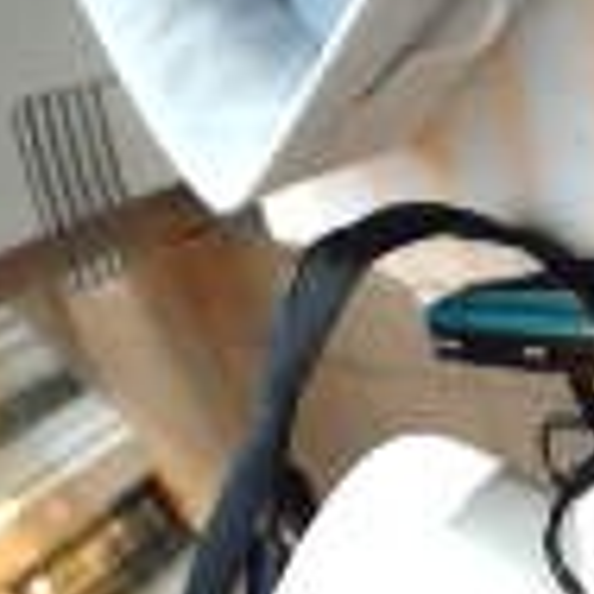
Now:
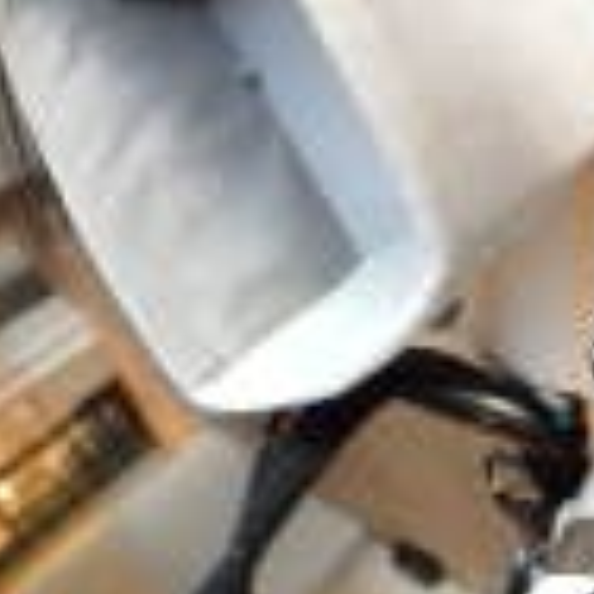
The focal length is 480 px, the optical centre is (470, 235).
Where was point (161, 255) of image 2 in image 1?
[199, 101]
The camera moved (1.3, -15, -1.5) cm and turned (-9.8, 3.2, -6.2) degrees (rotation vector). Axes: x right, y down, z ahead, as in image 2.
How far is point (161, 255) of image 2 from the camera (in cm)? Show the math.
Match in image 1: (199, 101)
Lens distortion: too large to triangulate
Depth by eye ≈ 24.2 cm
